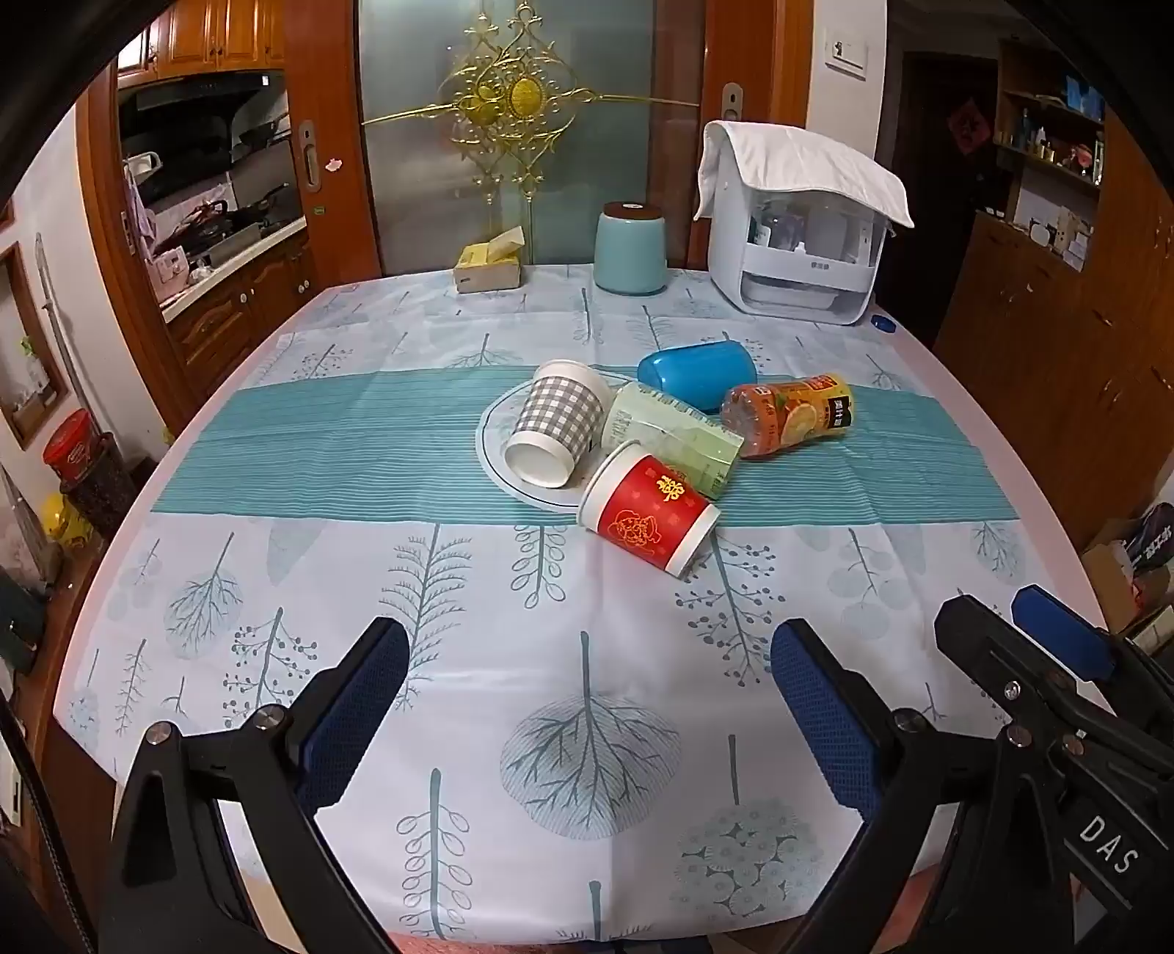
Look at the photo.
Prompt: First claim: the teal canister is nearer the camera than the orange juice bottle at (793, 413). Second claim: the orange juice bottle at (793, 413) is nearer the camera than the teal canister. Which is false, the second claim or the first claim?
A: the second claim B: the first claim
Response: B

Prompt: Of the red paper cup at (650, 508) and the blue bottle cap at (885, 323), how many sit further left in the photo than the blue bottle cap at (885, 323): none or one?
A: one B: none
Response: A

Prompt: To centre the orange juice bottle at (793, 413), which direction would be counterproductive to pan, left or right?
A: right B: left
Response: B

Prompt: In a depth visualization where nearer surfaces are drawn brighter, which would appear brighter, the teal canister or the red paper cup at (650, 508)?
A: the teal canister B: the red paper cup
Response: B

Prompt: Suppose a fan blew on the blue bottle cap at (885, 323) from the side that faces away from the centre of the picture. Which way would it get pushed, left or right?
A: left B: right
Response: A

